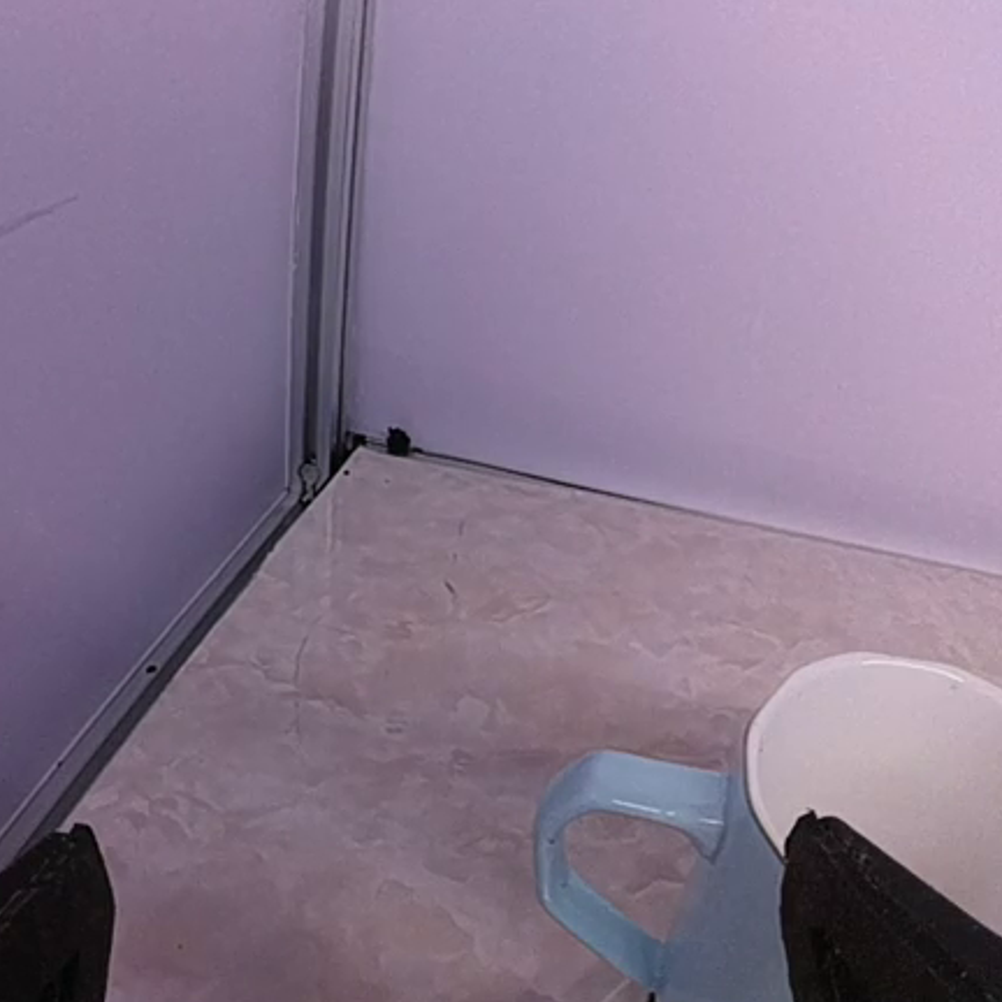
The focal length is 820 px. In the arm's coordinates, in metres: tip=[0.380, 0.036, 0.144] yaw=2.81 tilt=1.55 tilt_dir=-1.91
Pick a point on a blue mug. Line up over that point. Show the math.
Blue mug: at (917, 824)
Spot straight below the gripper: below the picture
Gap right in the picture ≈ 0.120 m
Gap up in the picture ≈ 0.042 m
Picture right, in the arm's axes = (cos(yaw), sin(yaw)) = (cos(2.81), sin(2.81)) = (-0.946, 0.326)
Picture up, in the arm's axes = (-sin(yaw), cos(yaw)) = (-0.326, -0.946)
Move = gap right × picture right + gap up × picture up = 0.120 × (-0.946, 0.326) + 0.042 × (-0.326, -0.946) = (-0.127, -0.001) m
New position = tip + move = (0.380, 0.036) + (-0.127, -0.001) = (0.253, 0.035) m
Length of the move = √((-0.127)² + (-0.001)²) = 0.127 m
Already lined up (within 0.02 m)? 0.127 ≥ 0.02, so no
